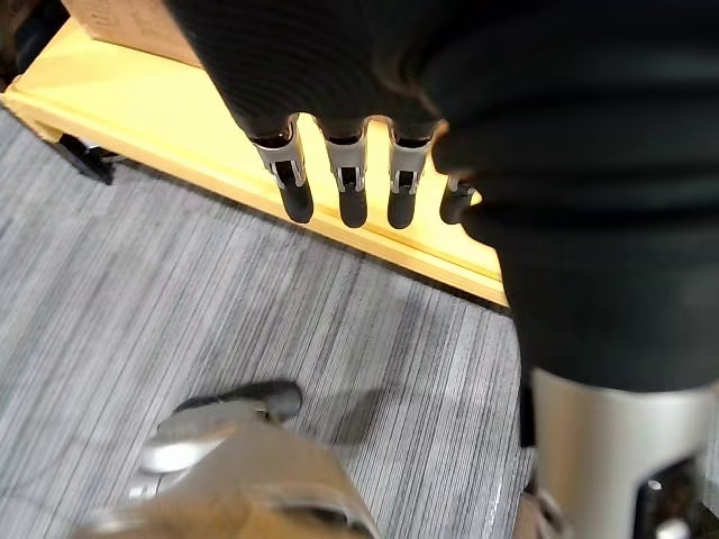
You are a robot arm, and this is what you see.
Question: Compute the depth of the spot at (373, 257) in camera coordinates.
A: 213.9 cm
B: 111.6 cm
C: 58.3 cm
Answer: C

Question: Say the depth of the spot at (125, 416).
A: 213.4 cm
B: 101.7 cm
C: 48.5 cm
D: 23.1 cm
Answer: C

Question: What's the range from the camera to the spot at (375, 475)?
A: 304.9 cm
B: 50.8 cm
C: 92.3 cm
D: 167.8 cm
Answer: B

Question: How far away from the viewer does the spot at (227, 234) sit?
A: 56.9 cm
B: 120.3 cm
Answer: A

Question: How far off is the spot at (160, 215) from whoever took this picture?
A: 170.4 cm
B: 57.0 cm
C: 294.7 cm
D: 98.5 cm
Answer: B

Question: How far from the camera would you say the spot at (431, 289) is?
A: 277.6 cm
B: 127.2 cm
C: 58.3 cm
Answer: C

